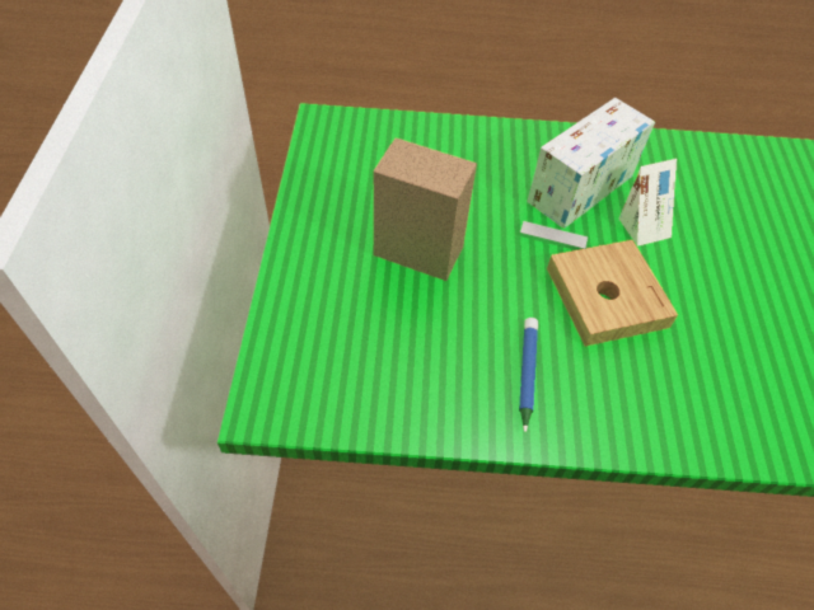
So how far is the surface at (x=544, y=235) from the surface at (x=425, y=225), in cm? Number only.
18.6
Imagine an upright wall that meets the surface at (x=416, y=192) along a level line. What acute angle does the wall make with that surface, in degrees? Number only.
1
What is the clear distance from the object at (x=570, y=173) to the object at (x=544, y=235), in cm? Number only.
1.1
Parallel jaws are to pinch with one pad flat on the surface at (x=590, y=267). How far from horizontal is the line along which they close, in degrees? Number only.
90
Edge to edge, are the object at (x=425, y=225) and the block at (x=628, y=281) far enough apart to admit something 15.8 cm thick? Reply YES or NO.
NO
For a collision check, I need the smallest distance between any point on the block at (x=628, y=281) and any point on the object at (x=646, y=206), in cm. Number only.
2.2
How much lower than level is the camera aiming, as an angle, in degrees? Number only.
54
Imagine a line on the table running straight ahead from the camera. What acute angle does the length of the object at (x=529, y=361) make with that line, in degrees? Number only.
6
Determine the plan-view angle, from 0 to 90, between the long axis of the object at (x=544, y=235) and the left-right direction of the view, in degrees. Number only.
17
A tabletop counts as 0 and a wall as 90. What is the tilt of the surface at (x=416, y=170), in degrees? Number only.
0
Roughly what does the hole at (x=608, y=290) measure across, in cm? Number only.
2.8
